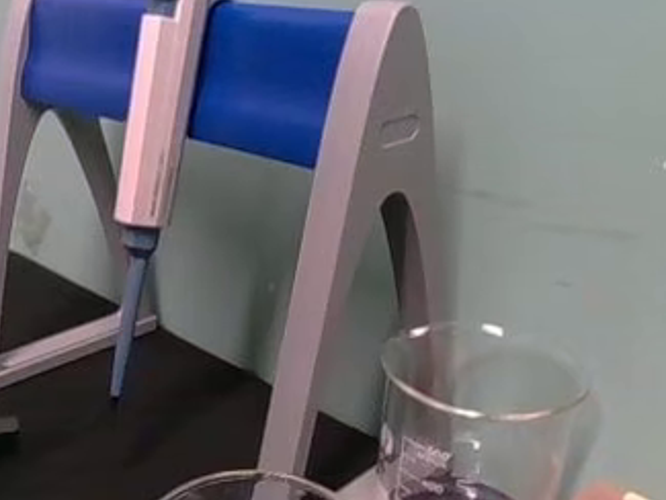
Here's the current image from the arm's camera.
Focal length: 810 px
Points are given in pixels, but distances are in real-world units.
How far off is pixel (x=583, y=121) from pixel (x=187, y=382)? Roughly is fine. About 32 centimetres.
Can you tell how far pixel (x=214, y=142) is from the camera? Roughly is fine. About 41 centimetres.
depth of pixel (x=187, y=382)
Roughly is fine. About 58 centimetres.
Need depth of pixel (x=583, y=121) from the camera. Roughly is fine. About 40 centimetres.
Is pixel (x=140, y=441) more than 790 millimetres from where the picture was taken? No.
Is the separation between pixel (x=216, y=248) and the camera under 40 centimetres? No.
